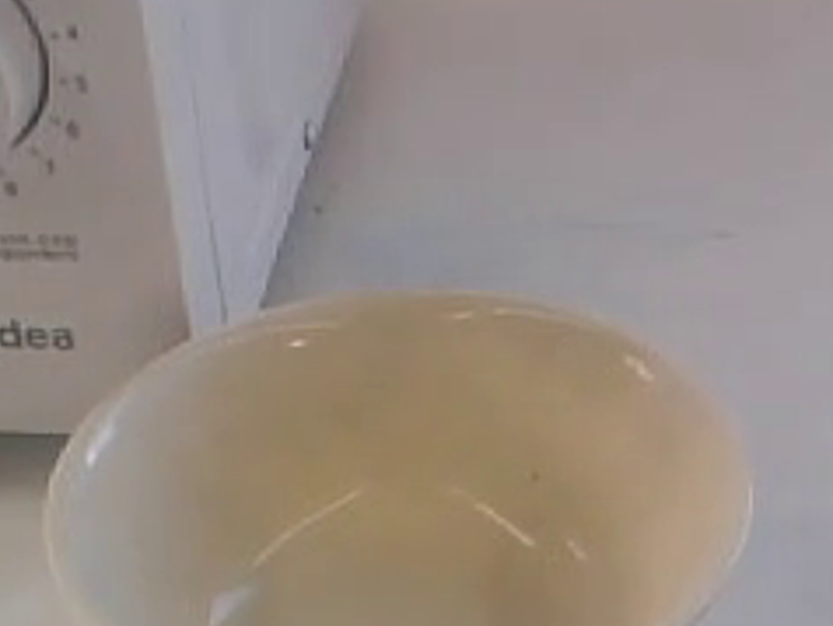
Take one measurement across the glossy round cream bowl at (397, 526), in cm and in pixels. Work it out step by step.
Physical size ≈ 12.2 cm
Edges: (47, 500), (733, 565)
Size in pixels = sqrt((733 - 47)^2 + (565 - 500)^2) = 689 px
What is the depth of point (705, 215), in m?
0.508
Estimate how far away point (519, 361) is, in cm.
36.0
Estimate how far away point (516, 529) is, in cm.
37.1
